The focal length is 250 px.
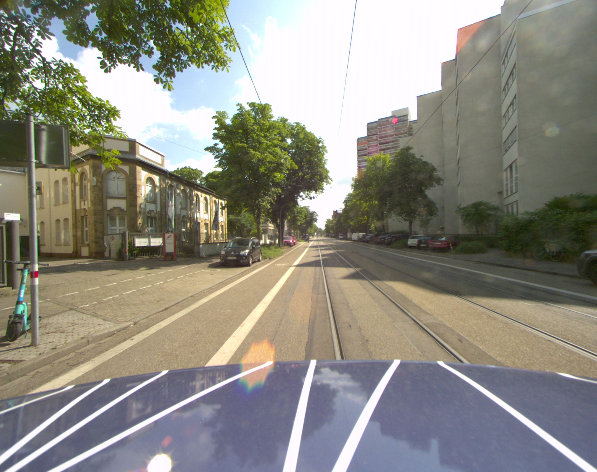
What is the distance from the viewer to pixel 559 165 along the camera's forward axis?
737 inches

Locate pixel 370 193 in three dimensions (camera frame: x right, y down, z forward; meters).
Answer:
(12.47, -7.25, 41.11)

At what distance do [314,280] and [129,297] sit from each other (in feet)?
19.4

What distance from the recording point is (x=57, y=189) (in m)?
24.5

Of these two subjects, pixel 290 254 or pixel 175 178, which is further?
pixel 175 178

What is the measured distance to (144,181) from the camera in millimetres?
21979

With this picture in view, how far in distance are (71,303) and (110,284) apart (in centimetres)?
261

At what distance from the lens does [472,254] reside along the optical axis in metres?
17.0

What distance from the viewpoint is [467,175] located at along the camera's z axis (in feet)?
91.2

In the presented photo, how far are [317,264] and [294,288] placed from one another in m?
6.07

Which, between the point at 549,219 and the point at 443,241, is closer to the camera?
the point at 549,219

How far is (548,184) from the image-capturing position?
19.1 m

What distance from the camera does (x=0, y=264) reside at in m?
7.91

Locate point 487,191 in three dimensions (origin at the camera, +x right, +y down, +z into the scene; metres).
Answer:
(21.76, -5.05, 26.85)

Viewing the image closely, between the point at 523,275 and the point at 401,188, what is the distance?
21.4 m

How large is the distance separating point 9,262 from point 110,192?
15039mm

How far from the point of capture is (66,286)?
31.0 ft

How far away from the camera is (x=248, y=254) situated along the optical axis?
14.3m

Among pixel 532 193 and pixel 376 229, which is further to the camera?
pixel 376 229

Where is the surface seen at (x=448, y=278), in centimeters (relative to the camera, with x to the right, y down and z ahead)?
(541, 154, 853)

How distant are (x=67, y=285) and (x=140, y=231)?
12.5 meters

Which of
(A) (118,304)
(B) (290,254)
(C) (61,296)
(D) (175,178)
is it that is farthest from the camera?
(D) (175,178)

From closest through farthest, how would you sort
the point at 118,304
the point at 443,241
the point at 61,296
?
the point at 118,304 < the point at 61,296 < the point at 443,241
